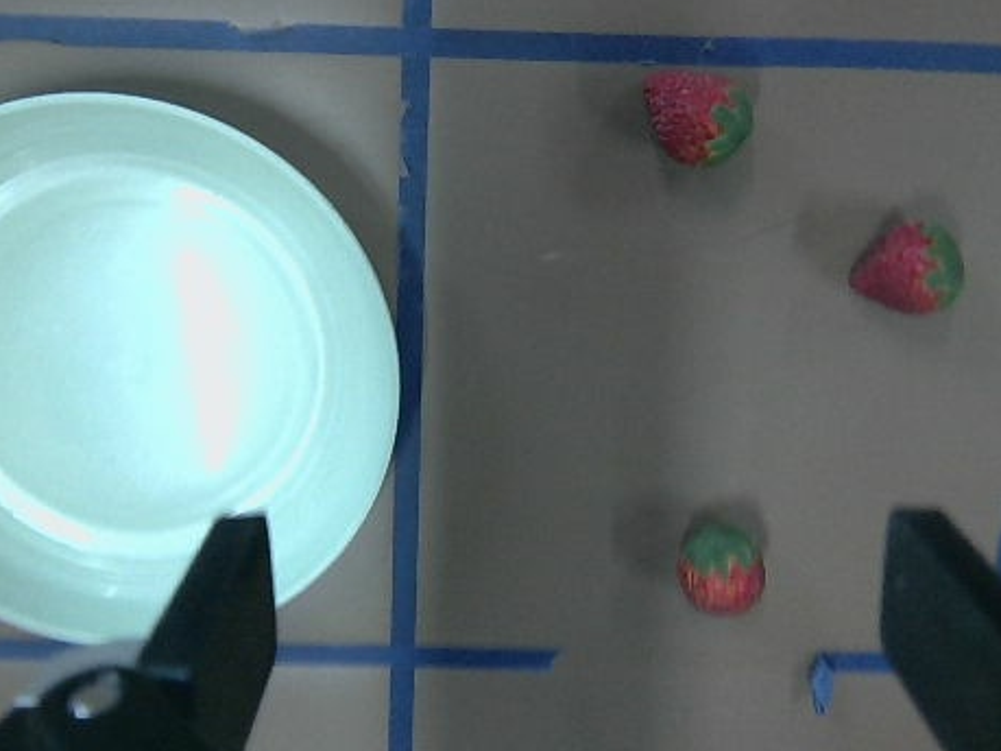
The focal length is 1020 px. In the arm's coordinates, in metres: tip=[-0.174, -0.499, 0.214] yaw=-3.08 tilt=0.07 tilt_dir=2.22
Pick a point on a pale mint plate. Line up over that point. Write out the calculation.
Pale mint plate: pixel (107, 330)
Going straight down, the gripper lands at: (525, 247)
Error right in the image ≈ -0.151 m
Error up in the image ≈ -0.026 m
Image right, in the arm's axes = (cos(yaw), sin(yaw)) = (cos(-3.08), sin(-3.08)) = (-0.998, -0.062)
Image up, in the arm's axes = (-sin(yaw), cos(yaw)) = (0.062, -0.998)
Move = error right · image right + error up · image up = -0.151 · (-0.998, -0.062) + (-0.026) · (0.062, -0.998) = (0.149, 0.035) m
Target = tip + move = (-0.174, -0.499) + (0.149, 0.035) = (-0.025, -0.464) m
Distance to move = √(0.149² + 0.035²) = 0.153 m
Already lined up (within 0.02 m)? 0.153 ≥ 0.02, so no
